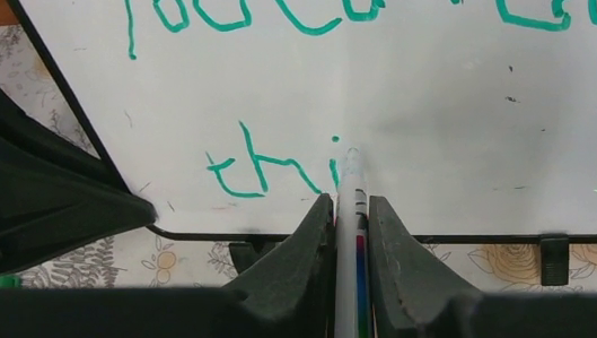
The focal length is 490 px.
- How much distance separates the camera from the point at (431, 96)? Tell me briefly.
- It's 18.9cm away.
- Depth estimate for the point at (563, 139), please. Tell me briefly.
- It's 18.5cm away.
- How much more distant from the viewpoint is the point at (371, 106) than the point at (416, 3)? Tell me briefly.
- My estimate is 3.2cm.
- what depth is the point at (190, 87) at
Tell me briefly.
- Roughly 21.9cm.
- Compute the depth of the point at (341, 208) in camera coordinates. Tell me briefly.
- The point at (341, 208) sits about 14.6cm away.
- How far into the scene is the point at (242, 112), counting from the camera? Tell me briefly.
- It's about 22.0cm away.
